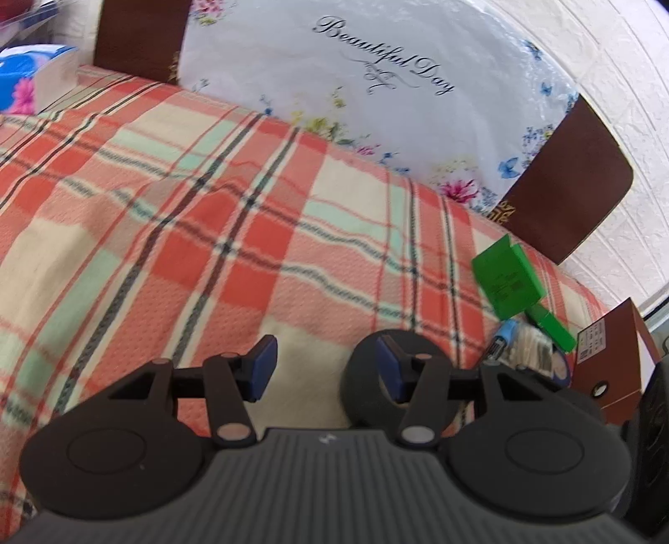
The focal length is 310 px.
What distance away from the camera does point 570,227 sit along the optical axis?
1.384ft

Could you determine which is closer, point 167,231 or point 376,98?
point 167,231

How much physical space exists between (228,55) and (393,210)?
28.4 centimetres

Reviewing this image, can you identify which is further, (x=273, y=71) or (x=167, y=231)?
(x=273, y=71)

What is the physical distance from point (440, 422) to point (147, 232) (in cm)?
22.3

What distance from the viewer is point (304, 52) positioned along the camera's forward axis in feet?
0.990

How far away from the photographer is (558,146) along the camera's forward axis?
0.327 m

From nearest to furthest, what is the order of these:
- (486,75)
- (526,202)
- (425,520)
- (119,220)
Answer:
1. (425,520)
2. (119,220)
3. (486,75)
4. (526,202)

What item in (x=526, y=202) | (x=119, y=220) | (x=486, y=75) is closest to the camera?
(x=119, y=220)

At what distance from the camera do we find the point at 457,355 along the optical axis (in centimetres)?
24.6

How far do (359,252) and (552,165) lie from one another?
1.123ft

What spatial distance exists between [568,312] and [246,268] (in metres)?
0.459

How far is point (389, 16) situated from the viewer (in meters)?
0.259

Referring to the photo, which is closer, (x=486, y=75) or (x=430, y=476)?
(x=430, y=476)

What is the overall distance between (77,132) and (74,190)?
0.353ft

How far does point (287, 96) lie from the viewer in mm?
342

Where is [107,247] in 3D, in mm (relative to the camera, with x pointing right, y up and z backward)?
(-158, 20, -183)

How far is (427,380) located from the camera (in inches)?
3.33

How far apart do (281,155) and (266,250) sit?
0.135 metres

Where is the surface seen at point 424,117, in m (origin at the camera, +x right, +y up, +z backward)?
(0.119, 0.193, -0.336)

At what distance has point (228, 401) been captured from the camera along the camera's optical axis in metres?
0.073

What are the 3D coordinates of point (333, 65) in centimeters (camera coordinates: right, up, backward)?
(0.7, 24.7, -31.0)

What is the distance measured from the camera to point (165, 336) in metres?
0.169
